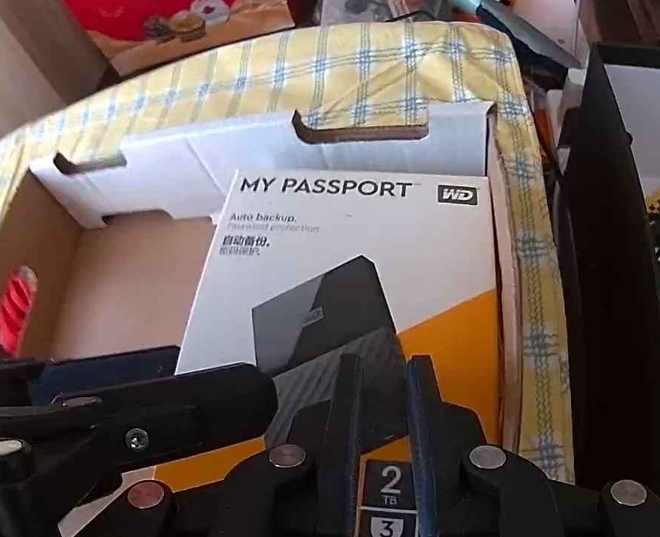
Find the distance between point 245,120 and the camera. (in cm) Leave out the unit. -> 18.3
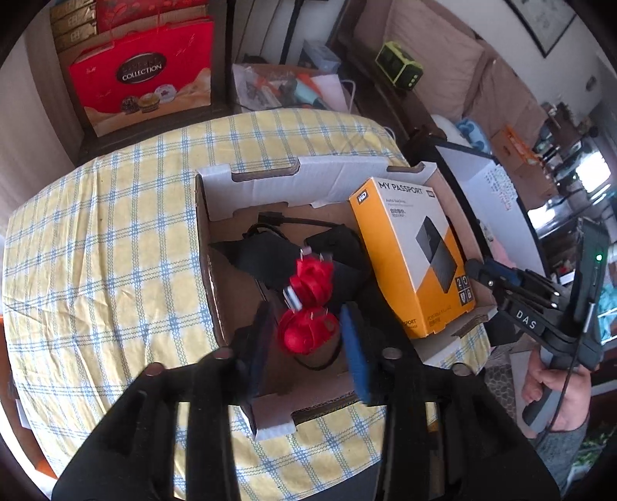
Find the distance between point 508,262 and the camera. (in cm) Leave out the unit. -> 36.6
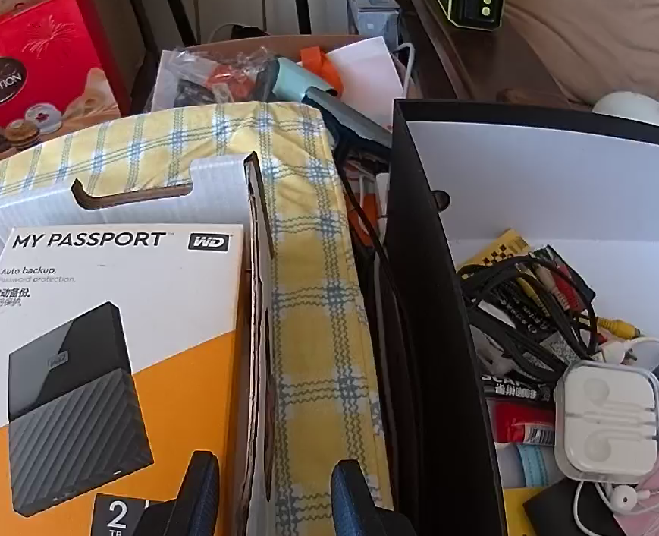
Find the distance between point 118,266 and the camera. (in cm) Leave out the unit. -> 15.8
